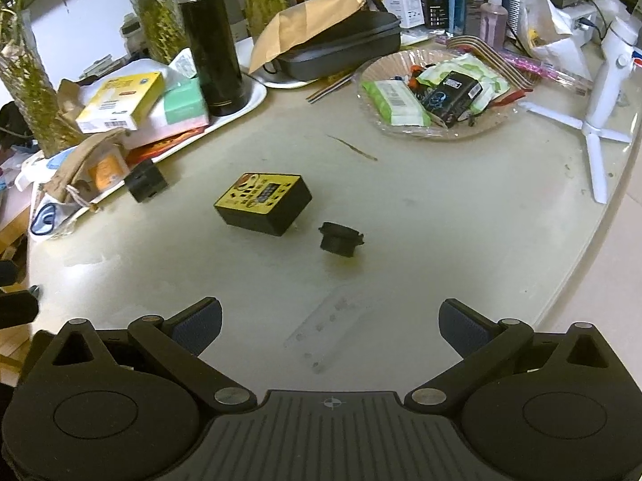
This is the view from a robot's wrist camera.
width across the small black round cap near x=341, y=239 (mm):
33
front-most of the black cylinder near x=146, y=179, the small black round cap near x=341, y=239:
small black round cap
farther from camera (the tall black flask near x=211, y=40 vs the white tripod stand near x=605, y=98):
tall black flask
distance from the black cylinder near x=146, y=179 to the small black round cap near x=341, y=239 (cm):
25.4
